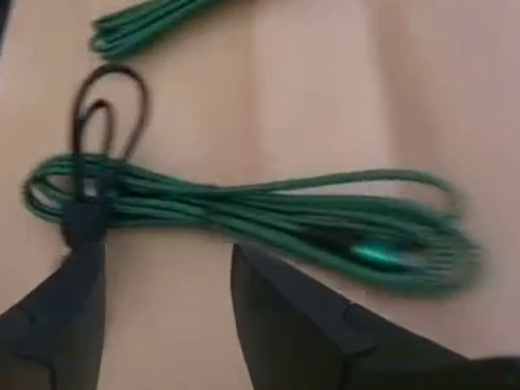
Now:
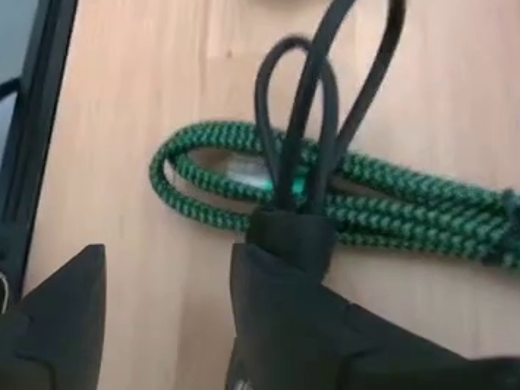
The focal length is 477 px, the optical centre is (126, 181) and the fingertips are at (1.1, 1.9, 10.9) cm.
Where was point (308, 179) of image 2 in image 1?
[96, 185]
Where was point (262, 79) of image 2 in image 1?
[78, 123]
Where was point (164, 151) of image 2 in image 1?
[31, 178]
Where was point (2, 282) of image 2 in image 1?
out of view
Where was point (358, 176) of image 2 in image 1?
[136, 183]
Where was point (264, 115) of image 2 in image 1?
[76, 146]
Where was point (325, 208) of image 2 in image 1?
[115, 205]
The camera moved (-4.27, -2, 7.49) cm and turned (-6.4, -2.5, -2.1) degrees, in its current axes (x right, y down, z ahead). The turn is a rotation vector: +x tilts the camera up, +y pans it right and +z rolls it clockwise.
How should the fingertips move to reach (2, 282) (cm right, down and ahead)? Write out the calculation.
Same point in image 1: out of view, so can't triangulate
Depth by eye ≈ 14.2 cm
Right of the camera = (x − centre x) × depth / focal length = (2 − 126) × 14.2 / 477 = -3.7 cm
Down from the camera = (y − centre y) × depth / focal length = (282 − 181) × 14.2 / 477 = 3.0 cm
Offset = (right, down, depth) − fingertips = (-3.7, 3.0, 14.2) − (1.1, 1.9, 10.9) = (-4.8, 1.1, 3.3) cm
Between the fingers? no
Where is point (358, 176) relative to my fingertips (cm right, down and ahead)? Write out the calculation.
Same point in image 1: (136, 183)
Lens distortion: small
Without the rotation = (136, 183) rotated by (6.4, 2.5, 2.1) degrees = (158, 130)
Parallax in x = 158 − 358 = -200 px
Pixels from centre = 158 − 126 = 32 px
Depth = (focal length × move right − pixels from centre × move ahead) / parallax = (477 × (-4.27) − 32 × 7.49) / (-200) = (-2036.79 − 239.68) / (-200) = -2276.47 / (-200) = 11.4 cm
Right of the camera = (x − centre x) × depth / focal length = (358 − 126) × 11.4 / 477 = 5.5 cm
Down from the camera = (y − centre y) × depth / focal length = (176 − 181) × 11.4 / 477 = -0.1 cm
Offset = (right, down, depth) − fingertips = (5.5, -0.1, 11.4) − (1.1, 1.9, 10.9) = (4.4, -2.0, 0.5) cm
Between the fingers? maybe
